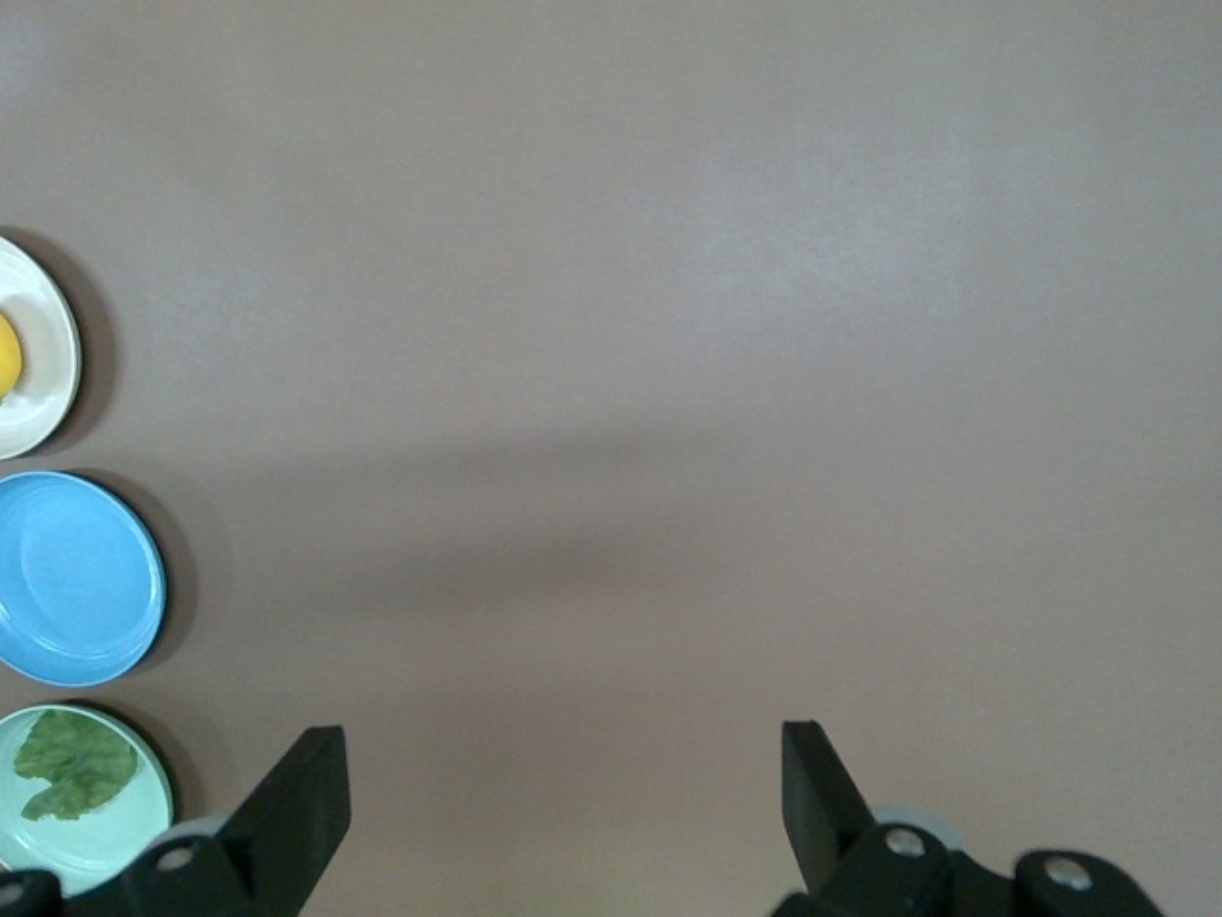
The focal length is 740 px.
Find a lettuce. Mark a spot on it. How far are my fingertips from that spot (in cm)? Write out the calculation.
Where the fingertips would meet: pixel (566, 730), depth ≈ 16.4 cm
Lettuce: pixel (73, 767), depth ≈ 68.8 cm
Forward = object depth − fingertip depth = 68.8 − 16.4 = 52.4 cm
Right of the fingertips ≈ -49.8 cm
Down from the fingertips ≈ 22.7 cm
Total distance = √(forward² + right² + down²) = √(52.4² + (-49.8)² + 22.7²) = 75.8 cm
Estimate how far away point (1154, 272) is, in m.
0.537
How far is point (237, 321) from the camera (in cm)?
61.5
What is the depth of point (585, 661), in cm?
63.6
